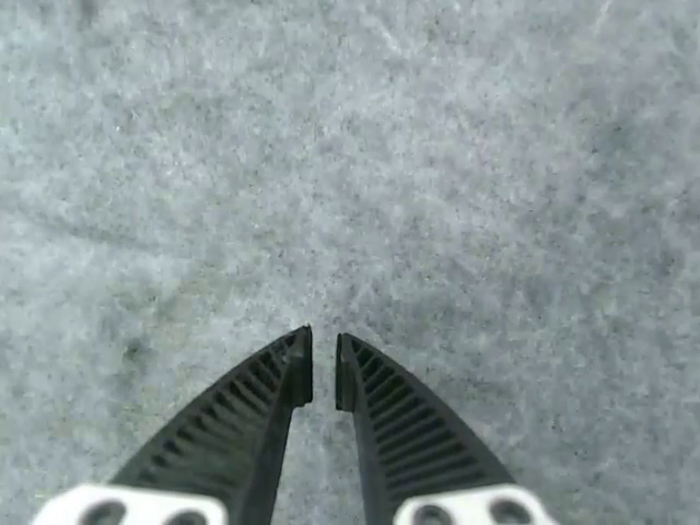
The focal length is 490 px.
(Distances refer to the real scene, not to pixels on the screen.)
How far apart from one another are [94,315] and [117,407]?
0.027 metres

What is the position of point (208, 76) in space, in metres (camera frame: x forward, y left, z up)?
(0.152, 0.047, 0.058)

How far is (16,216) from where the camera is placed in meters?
0.147

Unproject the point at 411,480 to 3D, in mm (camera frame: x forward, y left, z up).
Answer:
(84, -9, -37)

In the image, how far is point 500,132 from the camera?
15.0 cm

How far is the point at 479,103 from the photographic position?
15.1 cm

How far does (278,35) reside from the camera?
6.05 inches

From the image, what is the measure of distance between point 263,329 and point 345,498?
5.2 cm

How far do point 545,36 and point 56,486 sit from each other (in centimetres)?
19.5

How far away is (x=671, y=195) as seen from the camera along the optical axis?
147mm

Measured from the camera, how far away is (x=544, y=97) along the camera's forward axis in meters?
0.151

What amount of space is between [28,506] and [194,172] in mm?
106

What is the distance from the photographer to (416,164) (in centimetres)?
14.9

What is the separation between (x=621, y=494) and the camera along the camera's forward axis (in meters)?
0.137

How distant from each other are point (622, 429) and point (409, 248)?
0.257ft

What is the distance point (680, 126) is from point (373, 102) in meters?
0.093

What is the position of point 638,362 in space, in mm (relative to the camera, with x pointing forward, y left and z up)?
(141, -79, -28)

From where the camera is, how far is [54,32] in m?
0.154
